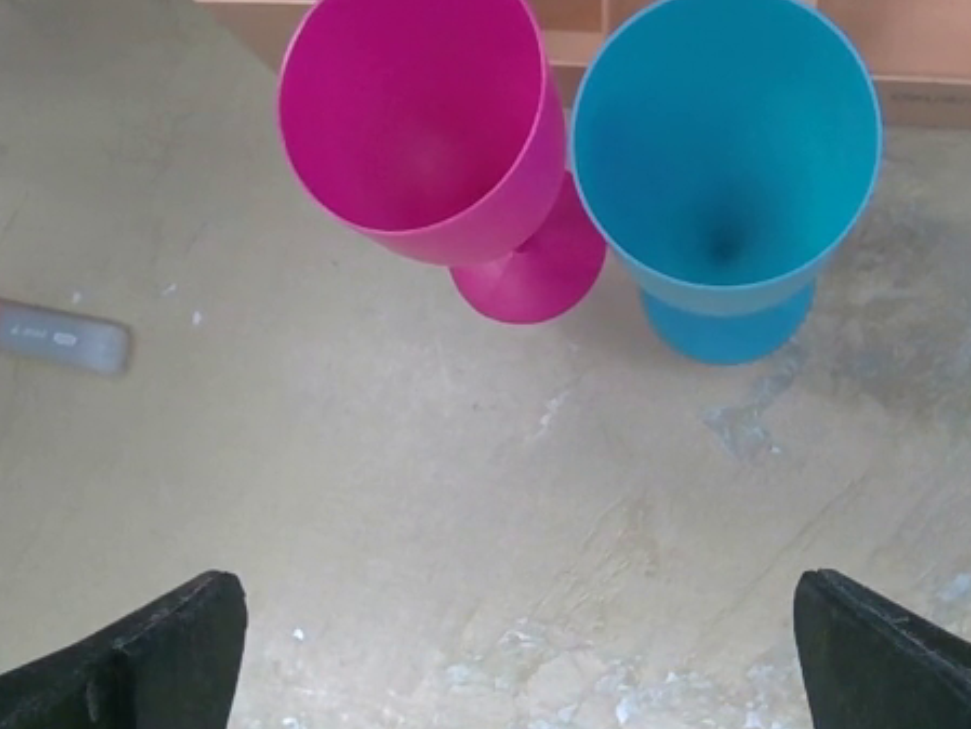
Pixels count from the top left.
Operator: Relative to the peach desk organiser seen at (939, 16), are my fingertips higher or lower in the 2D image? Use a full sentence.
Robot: The fingertips are lower in the 2D image.
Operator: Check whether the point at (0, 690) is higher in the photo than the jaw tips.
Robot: No.
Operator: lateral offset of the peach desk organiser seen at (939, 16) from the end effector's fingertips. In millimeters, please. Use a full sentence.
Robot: Seen from the wrist camera, the peach desk organiser seen at (939, 16) is offset from the fingertips by 176 mm right.
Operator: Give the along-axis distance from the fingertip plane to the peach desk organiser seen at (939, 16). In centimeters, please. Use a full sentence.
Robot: For the fingertips to be even with the peach desk organiser seen at (939, 16), the arm must advance 32.1 cm.
